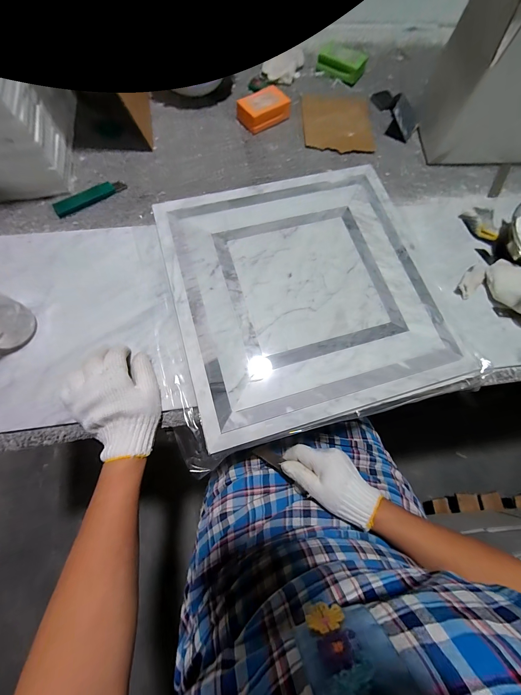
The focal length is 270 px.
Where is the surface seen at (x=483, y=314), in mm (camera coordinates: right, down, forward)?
(361, -53, 442)

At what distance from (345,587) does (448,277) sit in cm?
45.2

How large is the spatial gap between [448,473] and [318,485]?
1190 mm

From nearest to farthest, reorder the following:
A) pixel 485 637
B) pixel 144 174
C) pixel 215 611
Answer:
pixel 485 637 → pixel 215 611 → pixel 144 174

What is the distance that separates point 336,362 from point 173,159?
0.489 metres

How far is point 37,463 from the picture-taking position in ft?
3.531

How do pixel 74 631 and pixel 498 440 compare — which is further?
pixel 498 440

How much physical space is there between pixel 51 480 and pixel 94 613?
1164 millimetres

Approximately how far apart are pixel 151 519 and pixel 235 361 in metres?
0.999

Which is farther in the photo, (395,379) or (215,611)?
(395,379)

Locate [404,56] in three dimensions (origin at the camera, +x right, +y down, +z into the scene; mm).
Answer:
(352, -712, 669)

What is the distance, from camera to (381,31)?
2.288ft

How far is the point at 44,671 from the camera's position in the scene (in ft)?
0.663

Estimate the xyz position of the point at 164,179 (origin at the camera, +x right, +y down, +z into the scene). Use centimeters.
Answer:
(-17.6, -30.8, 50.4)

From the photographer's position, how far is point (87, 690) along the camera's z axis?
0.651ft

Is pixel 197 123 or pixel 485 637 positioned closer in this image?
pixel 485 637

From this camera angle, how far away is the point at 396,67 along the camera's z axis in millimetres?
654

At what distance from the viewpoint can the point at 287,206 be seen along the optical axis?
0.466 m

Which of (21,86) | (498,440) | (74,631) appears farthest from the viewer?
(498,440)

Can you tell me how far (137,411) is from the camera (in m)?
0.321

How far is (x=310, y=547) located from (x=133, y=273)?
445mm

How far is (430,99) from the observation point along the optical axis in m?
0.547

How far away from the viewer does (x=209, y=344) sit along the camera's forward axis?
0.379m
